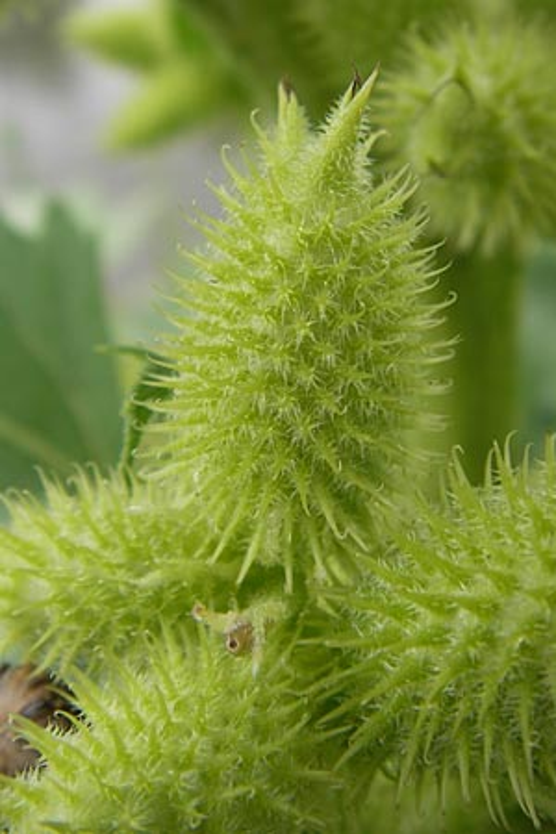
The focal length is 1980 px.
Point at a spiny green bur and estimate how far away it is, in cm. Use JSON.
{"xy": [303, 351], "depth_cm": 10.4}
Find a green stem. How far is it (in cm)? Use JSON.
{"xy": [484, 353], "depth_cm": 14.6}
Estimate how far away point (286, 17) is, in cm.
13.8
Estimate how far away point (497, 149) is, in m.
0.121
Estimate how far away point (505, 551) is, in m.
0.102
